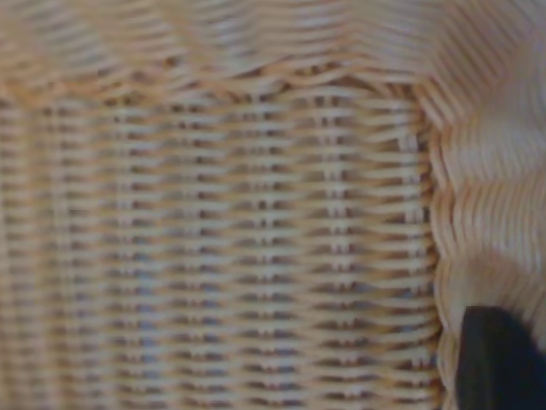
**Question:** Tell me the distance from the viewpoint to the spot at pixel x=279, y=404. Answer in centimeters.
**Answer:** 20 centimeters.

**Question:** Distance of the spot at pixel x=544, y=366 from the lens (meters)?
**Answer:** 0.10 meters.

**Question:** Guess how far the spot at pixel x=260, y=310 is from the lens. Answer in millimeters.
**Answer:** 196 millimeters.

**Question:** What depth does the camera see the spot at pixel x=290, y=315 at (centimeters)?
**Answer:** 19 centimeters.

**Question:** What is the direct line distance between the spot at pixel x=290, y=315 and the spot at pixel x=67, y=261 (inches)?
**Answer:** 3 inches.

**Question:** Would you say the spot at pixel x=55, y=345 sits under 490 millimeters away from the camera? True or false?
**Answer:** True.

